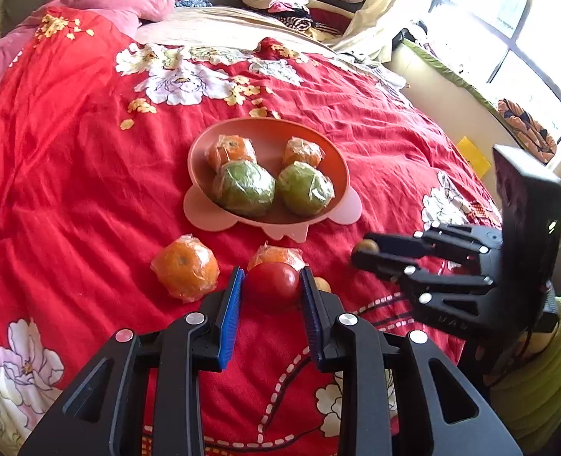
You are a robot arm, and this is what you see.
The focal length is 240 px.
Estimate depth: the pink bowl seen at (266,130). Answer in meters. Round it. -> About 0.24 m.
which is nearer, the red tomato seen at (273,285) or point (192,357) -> Point (192,357).
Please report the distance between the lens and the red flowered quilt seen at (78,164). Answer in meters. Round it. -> About 0.16 m.
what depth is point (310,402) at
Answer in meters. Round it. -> About 0.13 m.
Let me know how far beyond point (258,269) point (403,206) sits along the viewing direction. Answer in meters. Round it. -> About 0.14 m.
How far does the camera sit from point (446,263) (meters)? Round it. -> About 0.23 m.
